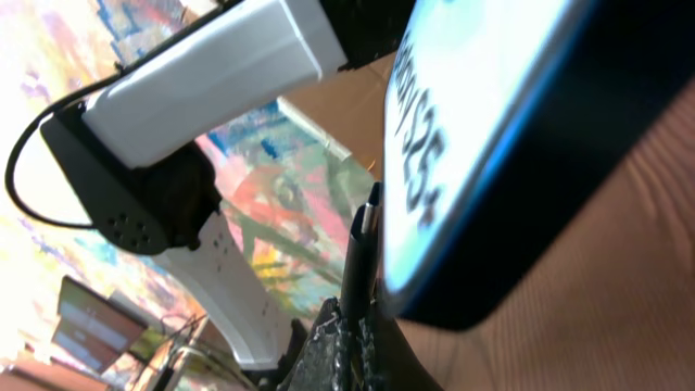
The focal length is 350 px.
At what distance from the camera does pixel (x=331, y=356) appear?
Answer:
In camera coordinates, pixel (x=331, y=356) has a depth of 0.064 metres.
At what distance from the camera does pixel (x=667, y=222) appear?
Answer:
In camera coordinates, pixel (x=667, y=222) has a depth of 0.313 metres.
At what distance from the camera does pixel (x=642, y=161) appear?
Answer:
In camera coordinates, pixel (x=642, y=161) has a depth of 0.367 metres.
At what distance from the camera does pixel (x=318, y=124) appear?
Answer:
In camera coordinates, pixel (x=318, y=124) has a depth of 0.864 metres.
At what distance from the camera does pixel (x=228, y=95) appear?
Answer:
In camera coordinates, pixel (x=228, y=95) has a depth of 0.212 metres.
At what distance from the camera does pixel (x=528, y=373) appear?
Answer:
In camera coordinates, pixel (x=528, y=373) has a depth of 0.327 metres.
